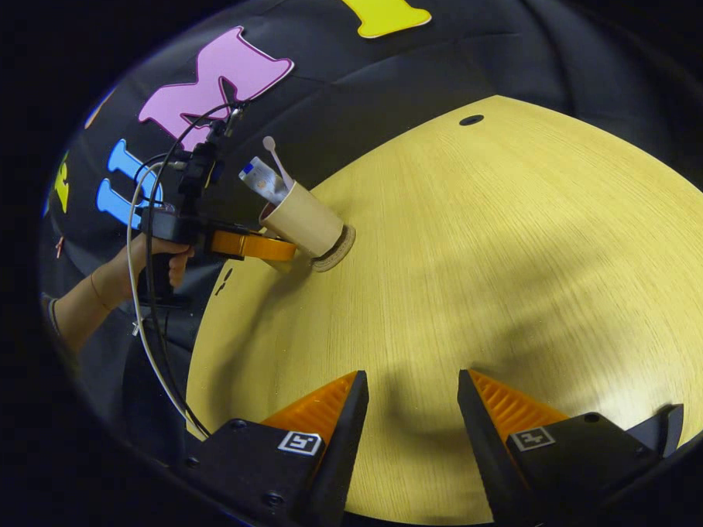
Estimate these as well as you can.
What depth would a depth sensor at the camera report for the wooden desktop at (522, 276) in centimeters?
Approx. 15.5 centimeters

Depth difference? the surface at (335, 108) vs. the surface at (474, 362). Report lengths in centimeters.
Approx. 30.1 centimeters

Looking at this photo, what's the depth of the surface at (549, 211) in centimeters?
Approx. 16.4 centimeters

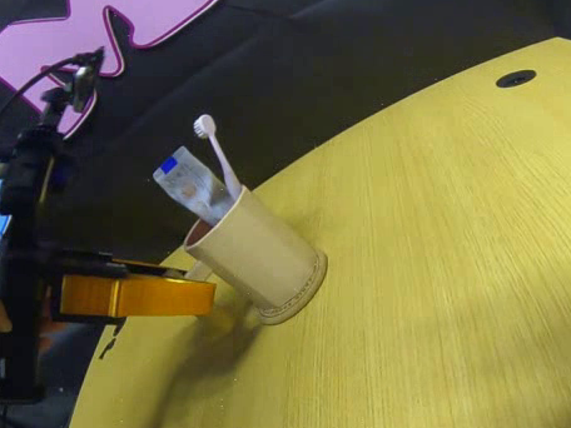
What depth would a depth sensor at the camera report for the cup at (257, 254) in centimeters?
Approx. 32.6 centimeters

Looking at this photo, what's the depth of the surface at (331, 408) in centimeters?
Approx. 21.9 centimeters

